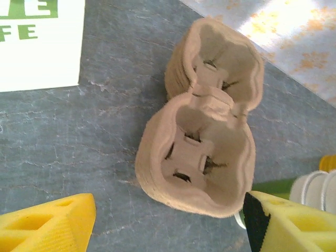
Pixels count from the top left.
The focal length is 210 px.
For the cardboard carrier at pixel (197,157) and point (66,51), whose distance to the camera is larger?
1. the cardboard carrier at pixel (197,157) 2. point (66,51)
1
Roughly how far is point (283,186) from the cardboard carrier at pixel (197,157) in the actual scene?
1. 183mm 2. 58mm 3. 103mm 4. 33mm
3
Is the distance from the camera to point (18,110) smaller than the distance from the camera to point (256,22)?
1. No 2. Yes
2
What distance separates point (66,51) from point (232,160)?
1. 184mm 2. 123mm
1
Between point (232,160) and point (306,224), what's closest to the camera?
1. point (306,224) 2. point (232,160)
1
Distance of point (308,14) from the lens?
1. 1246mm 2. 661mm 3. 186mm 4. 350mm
4
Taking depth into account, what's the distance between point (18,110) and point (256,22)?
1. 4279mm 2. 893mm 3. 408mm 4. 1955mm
3
